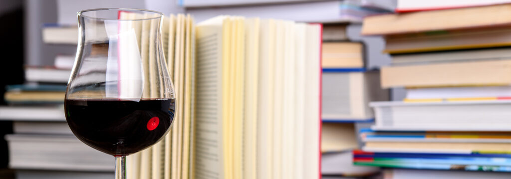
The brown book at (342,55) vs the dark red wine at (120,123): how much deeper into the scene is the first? approximately 25.6 centimetres
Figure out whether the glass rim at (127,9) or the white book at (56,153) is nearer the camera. the glass rim
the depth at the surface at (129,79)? approximately 50.2 centimetres
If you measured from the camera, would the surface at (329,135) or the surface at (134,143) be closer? the surface at (134,143)
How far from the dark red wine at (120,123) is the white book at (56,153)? approximately 33.6 centimetres
